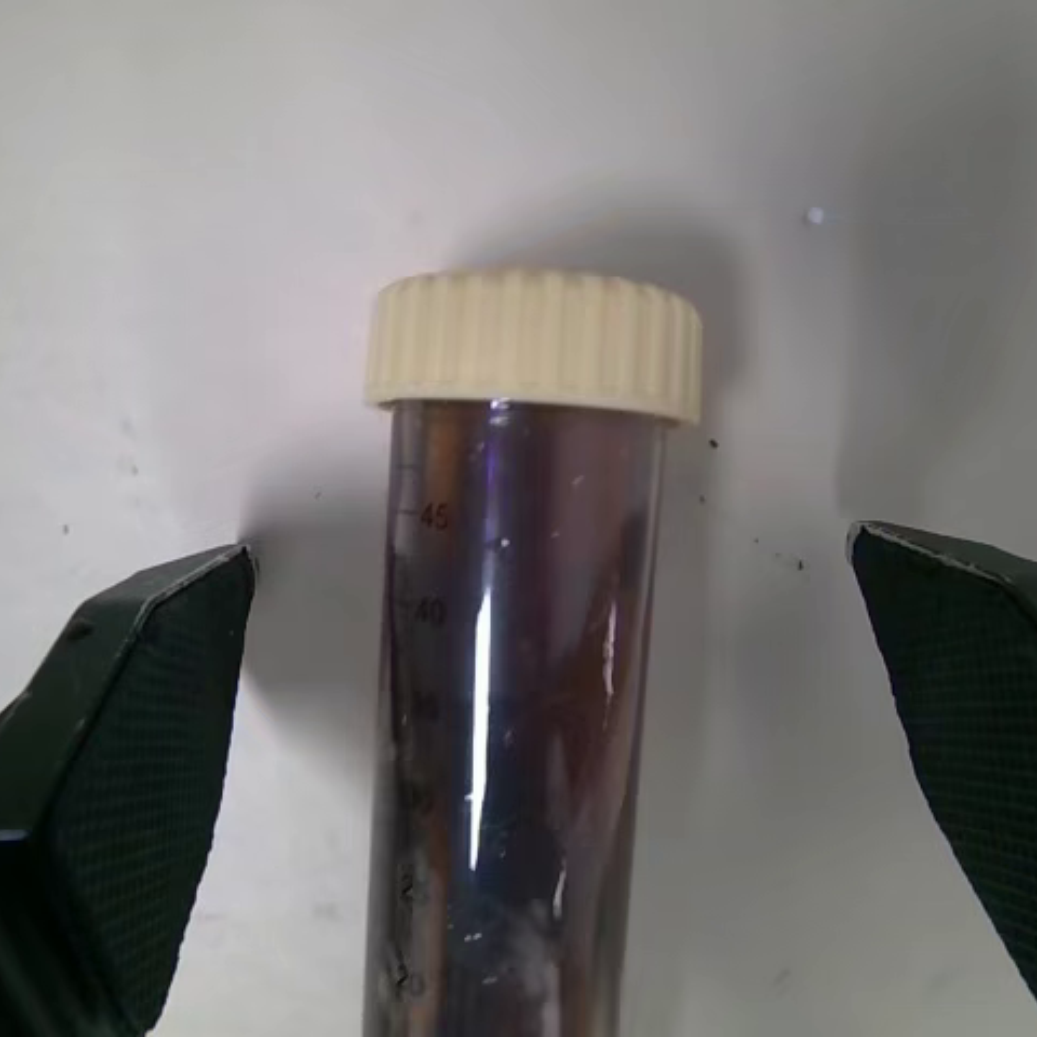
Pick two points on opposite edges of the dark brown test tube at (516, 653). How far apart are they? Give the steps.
Real size: about 2.5 cm
Opposite edges: (381, 653), (647, 654)
Apparent size = sqrt((647 - 381)^2 + (654 - 653)^2) = 266 px
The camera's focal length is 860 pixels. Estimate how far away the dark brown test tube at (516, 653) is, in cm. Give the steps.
Distance from the camera = focal length * real size / apparent size = 860 * 2.5 / 266 = 8.1 cm
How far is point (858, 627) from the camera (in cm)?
10.3
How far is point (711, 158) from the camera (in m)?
0.10
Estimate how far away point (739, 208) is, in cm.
10.0
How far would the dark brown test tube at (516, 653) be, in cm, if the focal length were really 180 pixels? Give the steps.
Distance from the camera = focal length * real size / apparent size = 180 * 2.5 / 266 = 1.7 cm
